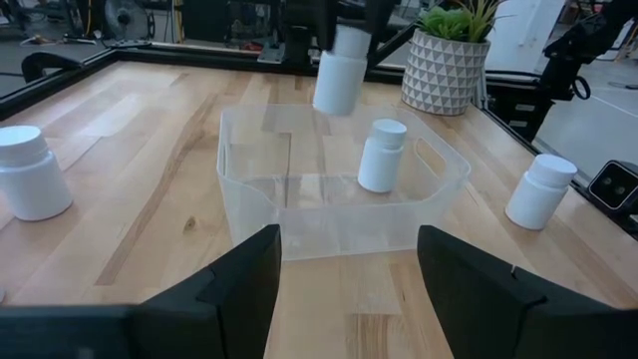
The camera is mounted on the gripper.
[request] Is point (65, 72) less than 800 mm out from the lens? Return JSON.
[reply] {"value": true}
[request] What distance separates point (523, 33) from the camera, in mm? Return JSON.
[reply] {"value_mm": 2432}
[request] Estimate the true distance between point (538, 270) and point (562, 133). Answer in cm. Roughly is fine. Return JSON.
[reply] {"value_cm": 296}
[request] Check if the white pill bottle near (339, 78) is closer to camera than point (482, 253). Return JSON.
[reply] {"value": false}
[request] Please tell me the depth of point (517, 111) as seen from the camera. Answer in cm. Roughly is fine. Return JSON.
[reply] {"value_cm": 74}
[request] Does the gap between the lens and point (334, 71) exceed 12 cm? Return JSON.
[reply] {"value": true}
